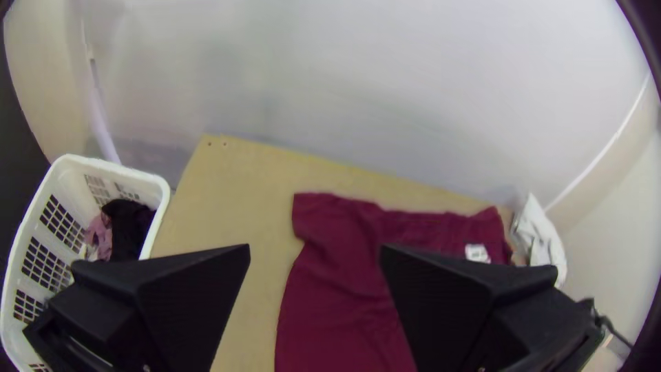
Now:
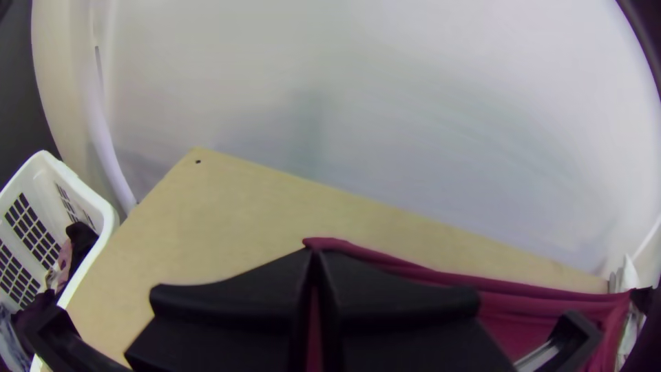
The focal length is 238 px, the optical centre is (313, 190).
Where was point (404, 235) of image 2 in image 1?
[322, 171]
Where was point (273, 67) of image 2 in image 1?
[247, 87]
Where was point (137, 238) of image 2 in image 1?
[192, 189]
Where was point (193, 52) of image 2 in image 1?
[194, 76]
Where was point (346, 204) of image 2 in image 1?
[292, 158]
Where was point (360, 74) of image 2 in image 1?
[296, 89]
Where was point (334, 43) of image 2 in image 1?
[282, 74]
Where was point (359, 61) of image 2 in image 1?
[295, 83]
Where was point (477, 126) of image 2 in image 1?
[364, 111]
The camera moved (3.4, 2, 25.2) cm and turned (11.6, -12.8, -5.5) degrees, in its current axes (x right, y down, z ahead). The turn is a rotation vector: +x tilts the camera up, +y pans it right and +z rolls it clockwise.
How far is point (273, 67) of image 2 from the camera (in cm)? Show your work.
In image 1: (247, 87)
Lens distortion: too large to triangulate
Depth ~ 25.6 cm
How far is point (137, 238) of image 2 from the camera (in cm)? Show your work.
In image 1: (192, 189)
Lens distortion: too large to triangulate
Depth ~ 17.6 cm
